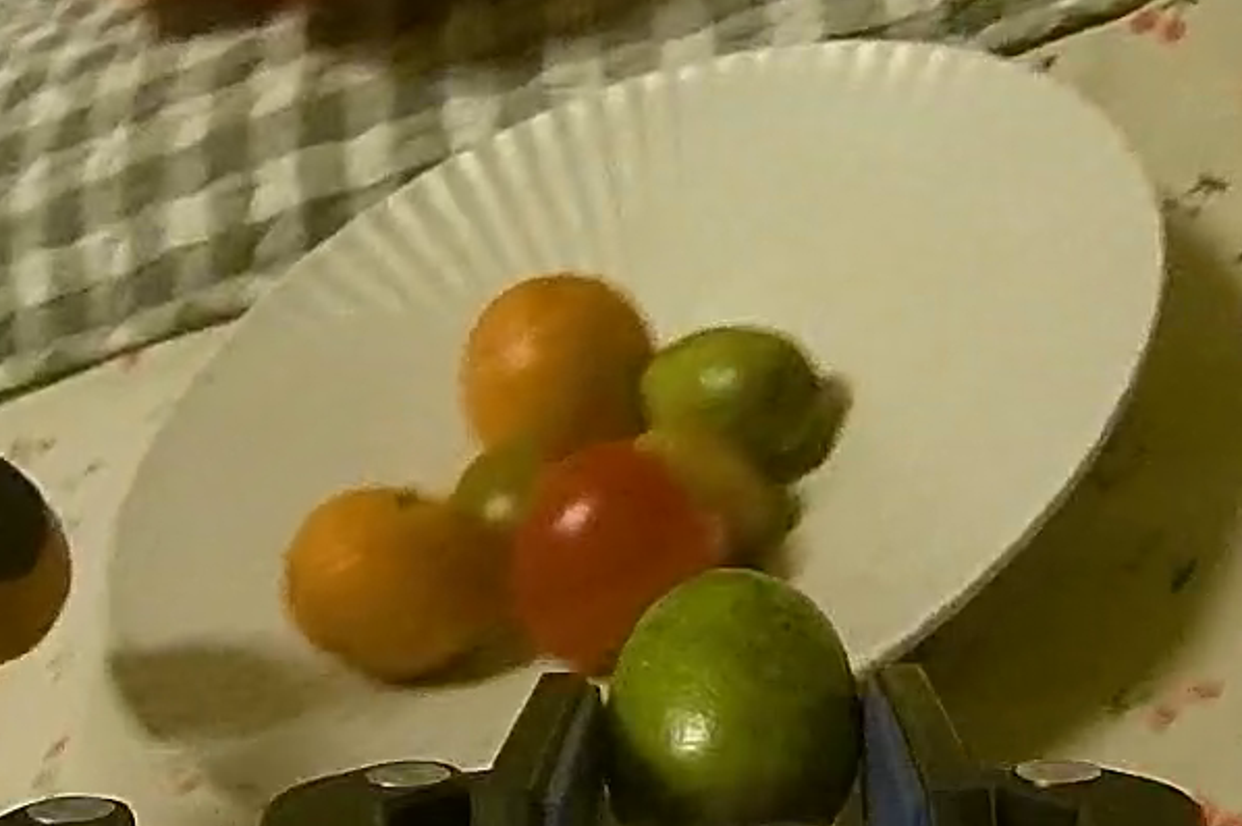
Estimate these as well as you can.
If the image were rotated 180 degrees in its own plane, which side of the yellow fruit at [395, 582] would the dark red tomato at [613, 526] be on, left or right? Left.
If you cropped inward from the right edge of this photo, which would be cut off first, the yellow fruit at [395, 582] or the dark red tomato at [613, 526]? The dark red tomato.
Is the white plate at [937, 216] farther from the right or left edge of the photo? Left.
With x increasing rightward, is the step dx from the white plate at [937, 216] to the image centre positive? No.
